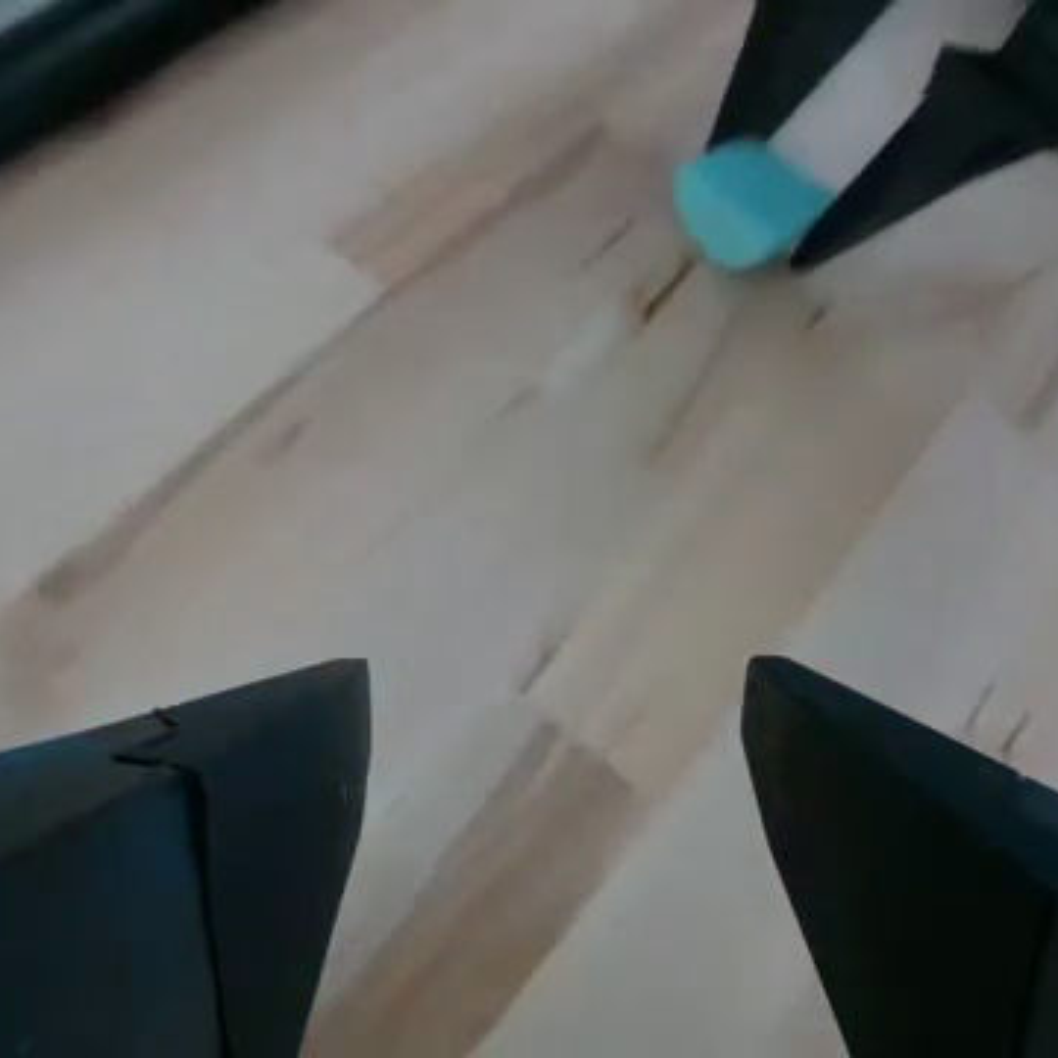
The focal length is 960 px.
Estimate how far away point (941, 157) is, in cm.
21.3
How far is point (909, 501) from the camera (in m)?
0.24
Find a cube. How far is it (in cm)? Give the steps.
Location: (742, 207)
Endpoints: (688, 161), (794, 245)
Apparent span = √((794 − 688)² + (245 − 161)²) = 135 px
True span ≈ 3.5 cm
Distance from the camera = focal length × true span ÷ apparent span = 960 × 3.5 ÷ 135 = 24.9 cm
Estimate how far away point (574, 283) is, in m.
0.25
